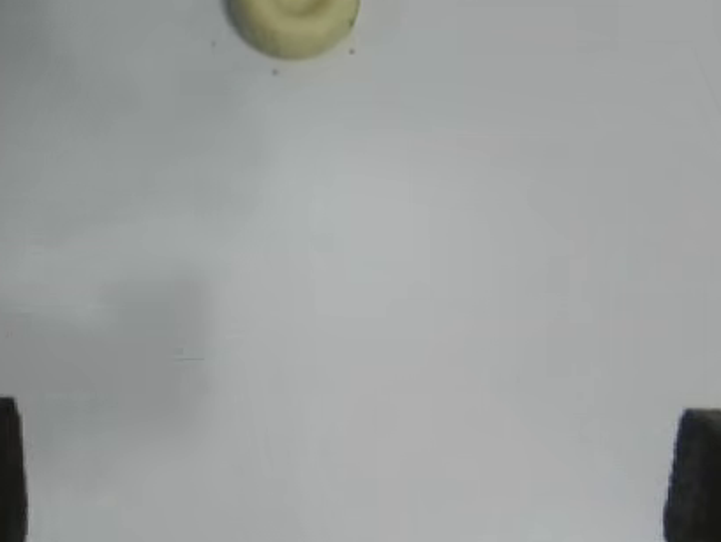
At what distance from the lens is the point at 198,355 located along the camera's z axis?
0.377 m

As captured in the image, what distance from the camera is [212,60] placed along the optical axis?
42.2cm

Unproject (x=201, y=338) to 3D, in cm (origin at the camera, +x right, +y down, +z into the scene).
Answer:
(-6.7, 2.8, 38.0)

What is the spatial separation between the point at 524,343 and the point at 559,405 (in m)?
0.029

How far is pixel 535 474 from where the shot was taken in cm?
36.9

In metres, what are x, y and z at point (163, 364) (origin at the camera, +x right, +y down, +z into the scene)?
(-0.082, 0.039, 0.375)

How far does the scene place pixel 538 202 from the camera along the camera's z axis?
1.343 feet

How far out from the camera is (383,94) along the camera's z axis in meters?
0.423

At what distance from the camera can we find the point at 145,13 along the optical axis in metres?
0.427

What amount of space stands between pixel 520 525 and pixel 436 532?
3.4 cm

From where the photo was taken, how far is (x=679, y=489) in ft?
0.400

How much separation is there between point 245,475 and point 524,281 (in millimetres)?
144

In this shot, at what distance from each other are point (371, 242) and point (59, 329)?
13.7 cm

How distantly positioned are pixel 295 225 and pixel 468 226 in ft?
0.253

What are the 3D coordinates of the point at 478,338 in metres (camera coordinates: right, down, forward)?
(0.050, 0.028, 0.387)

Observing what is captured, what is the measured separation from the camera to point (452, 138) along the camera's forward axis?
417 mm

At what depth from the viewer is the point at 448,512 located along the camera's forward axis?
36.2 cm

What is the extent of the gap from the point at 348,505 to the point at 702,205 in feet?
0.681
